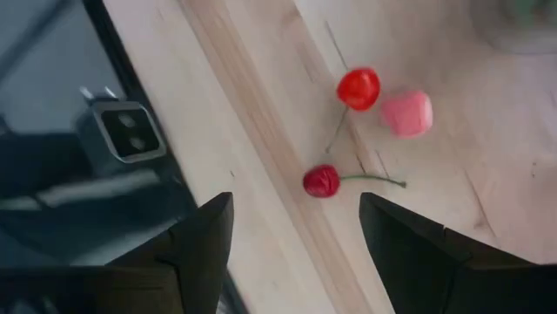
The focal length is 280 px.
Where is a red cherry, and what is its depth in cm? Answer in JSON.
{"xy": [359, 87], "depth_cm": 16.3}
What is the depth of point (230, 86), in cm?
21.0
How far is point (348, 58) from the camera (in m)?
0.180
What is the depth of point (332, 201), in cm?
19.6
